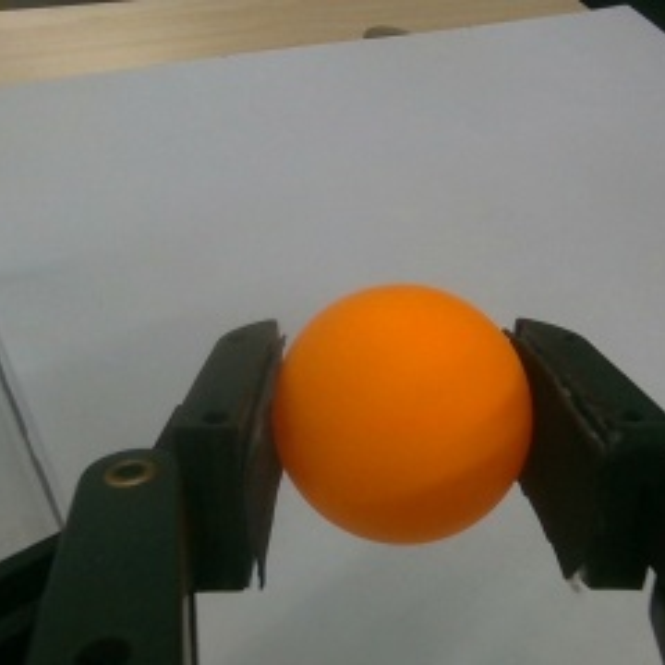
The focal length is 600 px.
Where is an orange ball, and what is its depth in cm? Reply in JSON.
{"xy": [400, 400], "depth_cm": 6.9}
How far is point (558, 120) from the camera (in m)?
0.39
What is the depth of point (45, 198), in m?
0.26
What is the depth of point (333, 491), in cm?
7.4
